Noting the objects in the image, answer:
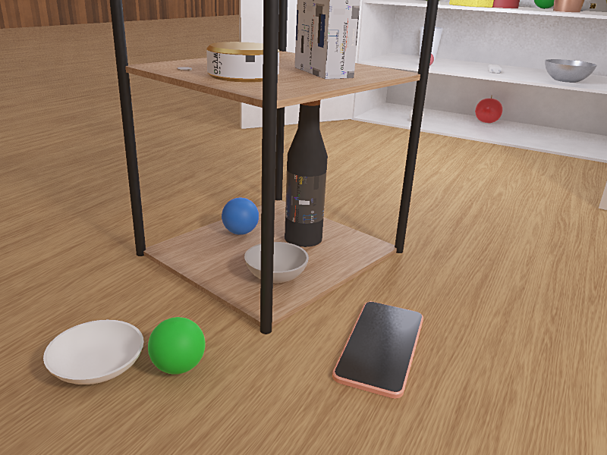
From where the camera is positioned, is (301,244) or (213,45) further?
(301,244)

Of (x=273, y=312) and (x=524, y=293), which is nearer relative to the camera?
(x=273, y=312)

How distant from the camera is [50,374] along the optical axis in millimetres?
544

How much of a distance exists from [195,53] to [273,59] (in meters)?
2.430

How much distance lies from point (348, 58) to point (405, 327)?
334 mm

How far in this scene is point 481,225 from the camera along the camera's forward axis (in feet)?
3.047

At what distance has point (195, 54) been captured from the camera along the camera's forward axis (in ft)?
8.890

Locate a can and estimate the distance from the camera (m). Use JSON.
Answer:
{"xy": [236, 61], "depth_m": 0.585}

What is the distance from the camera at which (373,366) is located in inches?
22.22

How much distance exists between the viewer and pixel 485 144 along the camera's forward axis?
1.406 m

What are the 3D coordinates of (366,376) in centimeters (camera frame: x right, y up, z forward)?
(6.6, -15.6, 55.0)

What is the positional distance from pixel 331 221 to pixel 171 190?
328 millimetres

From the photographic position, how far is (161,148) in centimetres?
125.2

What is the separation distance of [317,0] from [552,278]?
511mm

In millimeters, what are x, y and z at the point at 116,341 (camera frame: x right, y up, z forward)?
(-208, -127, 585)

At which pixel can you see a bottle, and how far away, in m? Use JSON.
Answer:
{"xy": [306, 180], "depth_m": 0.762}

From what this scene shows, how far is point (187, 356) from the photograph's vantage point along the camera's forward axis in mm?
526

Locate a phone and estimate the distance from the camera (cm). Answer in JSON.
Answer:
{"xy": [379, 349], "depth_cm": 59.0}

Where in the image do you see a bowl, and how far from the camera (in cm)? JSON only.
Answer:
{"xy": [93, 351], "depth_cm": 57.3}

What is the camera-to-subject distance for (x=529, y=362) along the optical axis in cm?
59.4

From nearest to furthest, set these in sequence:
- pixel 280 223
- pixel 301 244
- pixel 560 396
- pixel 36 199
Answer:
pixel 560 396 → pixel 301 244 → pixel 280 223 → pixel 36 199
